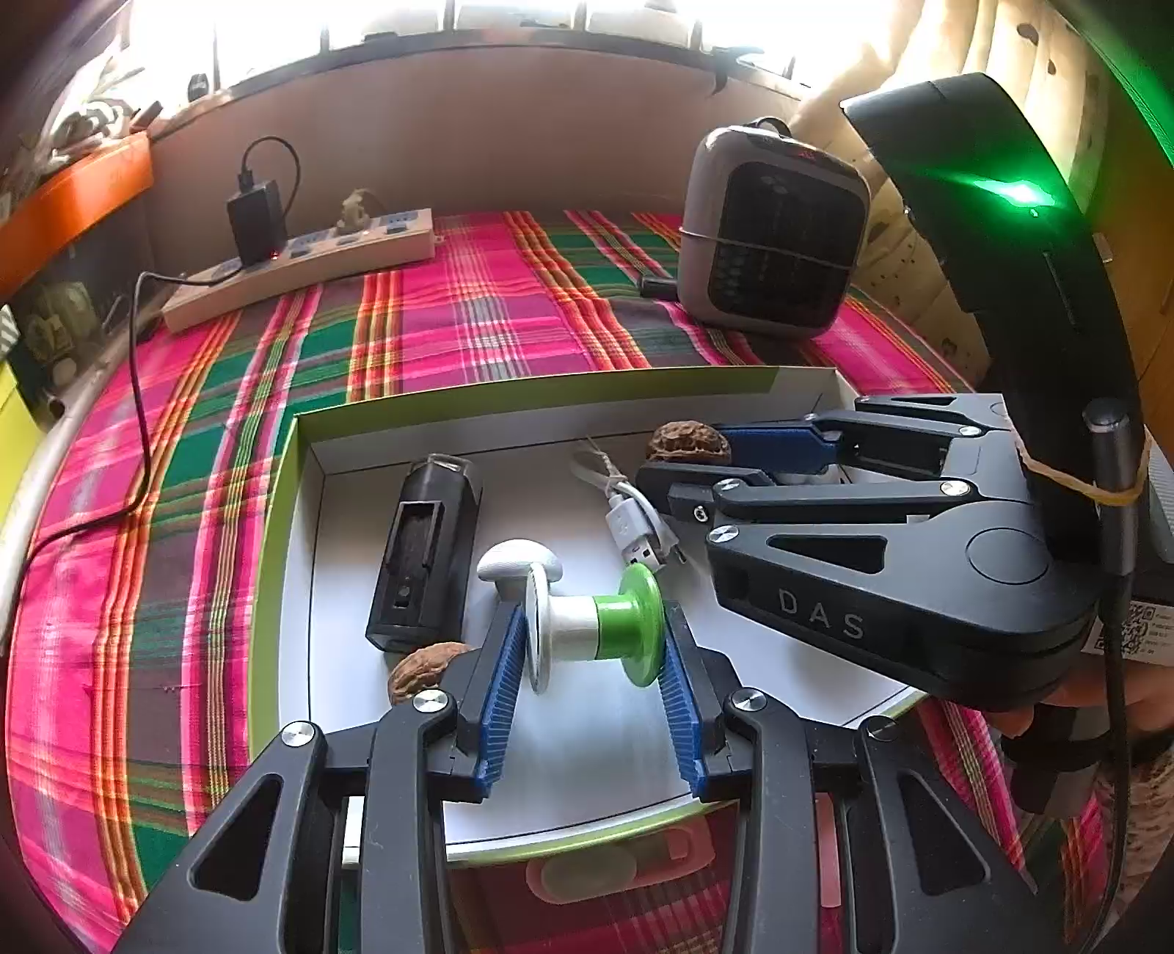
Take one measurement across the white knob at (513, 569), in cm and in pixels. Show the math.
Actual size ≈ 2.0 cm
Edges: (491, 581), (549, 550)
Size in the image = √((549 - 491)² + (581 - 550)²) = 66 px
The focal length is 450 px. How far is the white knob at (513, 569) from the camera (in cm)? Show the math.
Depth = focal length × actual size / size in the image = 450 × 2.0 / 66 = 13.6 cm
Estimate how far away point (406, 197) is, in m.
0.386
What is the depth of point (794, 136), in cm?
34.9
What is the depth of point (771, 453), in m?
0.157
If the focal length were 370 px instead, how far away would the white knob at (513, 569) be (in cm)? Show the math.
Depth = focal length × actual size / size in the image = 370 × 2.0 / 66 = 11.2 cm
